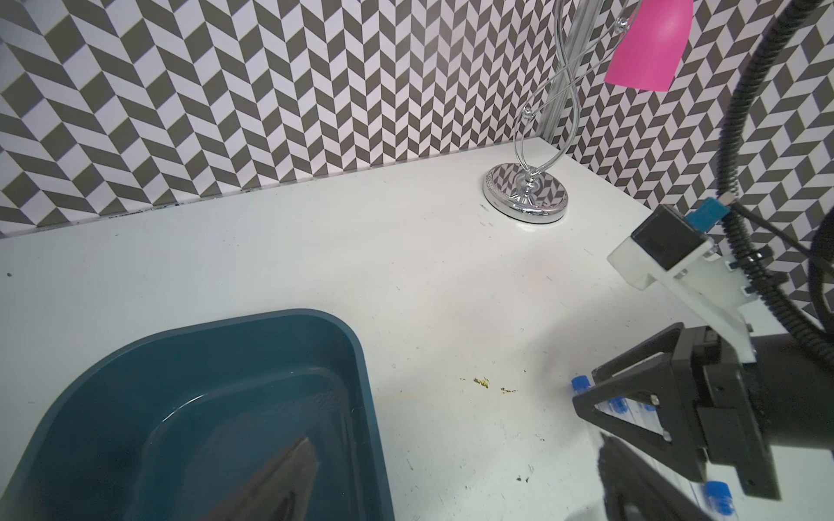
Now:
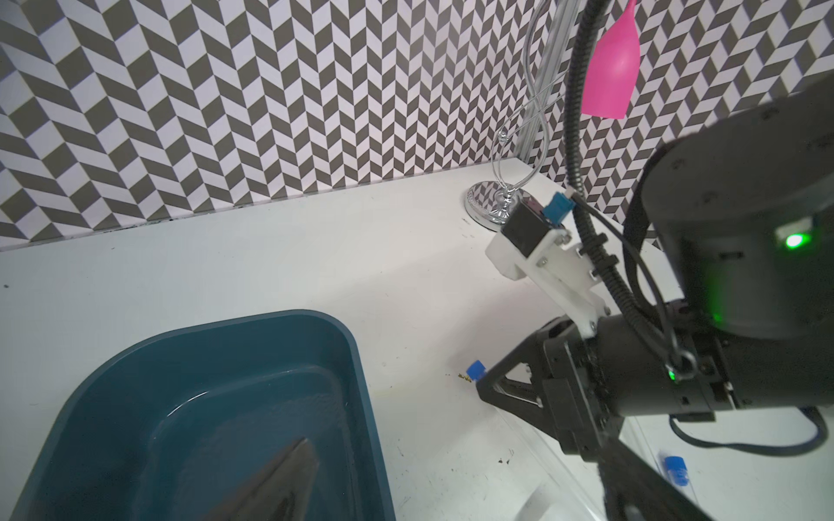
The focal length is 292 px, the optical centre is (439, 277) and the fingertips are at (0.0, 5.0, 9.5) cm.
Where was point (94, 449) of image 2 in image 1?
[84, 455]
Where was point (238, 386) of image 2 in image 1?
[237, 387]
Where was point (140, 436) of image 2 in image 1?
[135, 439]
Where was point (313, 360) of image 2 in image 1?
[316, 361]
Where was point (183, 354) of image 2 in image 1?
[178, 354]
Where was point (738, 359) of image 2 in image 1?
out of view
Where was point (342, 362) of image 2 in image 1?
[346, 364]
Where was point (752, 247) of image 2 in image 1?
out of view
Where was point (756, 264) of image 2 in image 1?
out of view
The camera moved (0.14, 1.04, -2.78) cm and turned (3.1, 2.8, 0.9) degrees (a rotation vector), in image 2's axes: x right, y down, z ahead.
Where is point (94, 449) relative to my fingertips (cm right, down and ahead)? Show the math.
Match in image 1: (84, 455)
Lens distortion: small
Corrected for the turn = (84, 455) rotated by (-3.1, -2.8, -0.9) degrees = (35, 497)
Shift in x = 35 - 94 = -59 px
Pixels from centre = 35 - 439 = -404 px
Depth = (focal length · move right - pixels from centre · move ahead) / shift = (292 · 0.14 - (-404) · (-2.78)) / (-59) = (40.88 - 1123.12) / (-59) = -1082.24 / (-59) = 18.3 cm
Right of the camera ≈ -21.8 cm
Down from the camera ≈ 10.0 cm
From the fingertips = (right, down, depth) - fingertips = (-21.8, 10.0, 18.3) - (0.0, 5.0, 9.5) = (-21.8, 5.0, 8.8) cm
Is that point where the fingertips would close? no
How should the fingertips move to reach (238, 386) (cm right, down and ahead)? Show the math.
Match in image 1: (237, 387)
Lens distortion: small
Corrected for the turn = (237, 387) rotated by (-3.1, -2.8, -0.9) degrees = (212, 413)
Shift in y = 413 - 386 = 27 px
Pixels from centre = 413 - 277 = 136 px
Depth = (focal length · move down - pixels from centre · move ahead) / shift = (292 · 1.04 - 136 · (-2.78)) / 27 = (303.68 - (-378.08)) / 27 = 681.76 / 27 = 25.3 cm
Right of the camera ≈ -17.6 cm
Down from the camera ≈ 8.9 cm
From the fingertips = (right, down, depth) - fingertips = (-17.6, 8.9, 25.3) - (0.0, 5.0, 9.5) = (-17.6, 3.9, 15.8) cm
Is that point where the fingertips would close? no
